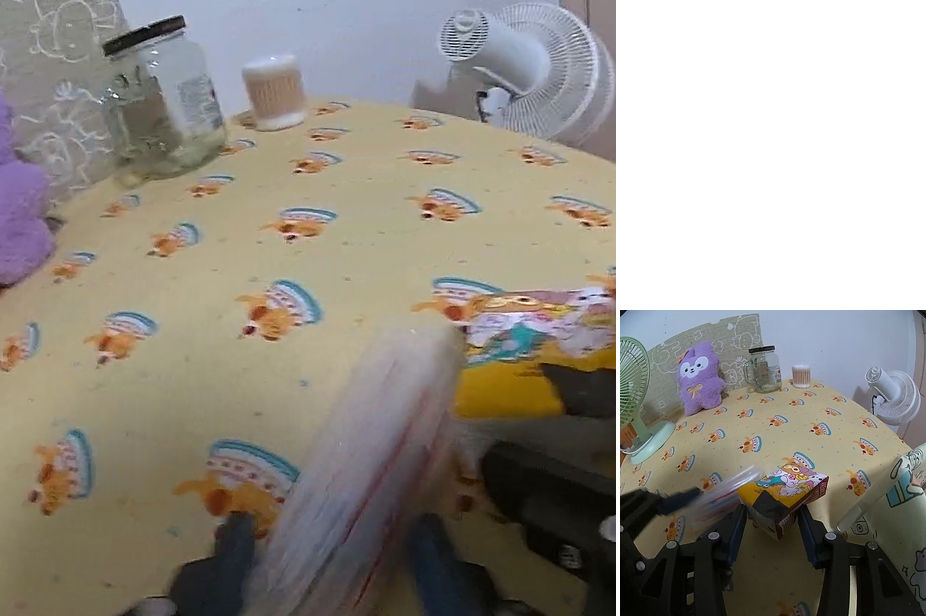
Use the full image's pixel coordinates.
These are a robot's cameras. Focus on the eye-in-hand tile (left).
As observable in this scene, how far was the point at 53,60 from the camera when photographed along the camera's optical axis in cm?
35.5

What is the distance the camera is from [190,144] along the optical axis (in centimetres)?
37.7

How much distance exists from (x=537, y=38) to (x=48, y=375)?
2.566 ft

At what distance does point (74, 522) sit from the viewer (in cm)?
14.1

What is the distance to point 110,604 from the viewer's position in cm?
11.4

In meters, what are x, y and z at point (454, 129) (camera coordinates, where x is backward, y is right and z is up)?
(-0.357, 0.121, 0.158)

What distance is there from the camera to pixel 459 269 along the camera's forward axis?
20.6 centimetres

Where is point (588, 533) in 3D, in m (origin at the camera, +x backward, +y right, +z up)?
(-0.061, 0.049, -0.037)

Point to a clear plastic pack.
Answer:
(369,474)

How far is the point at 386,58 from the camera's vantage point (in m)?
0.65

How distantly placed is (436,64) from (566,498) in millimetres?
833

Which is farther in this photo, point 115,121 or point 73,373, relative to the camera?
point 115,121

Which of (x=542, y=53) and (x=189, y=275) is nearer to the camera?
(x=189, y=275)

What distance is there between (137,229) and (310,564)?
27.0 cm

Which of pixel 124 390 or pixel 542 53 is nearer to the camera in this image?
pixel 124 390

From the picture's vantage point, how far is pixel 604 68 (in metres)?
0.52

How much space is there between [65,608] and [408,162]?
321 millimetres

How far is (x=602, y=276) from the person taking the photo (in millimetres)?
188
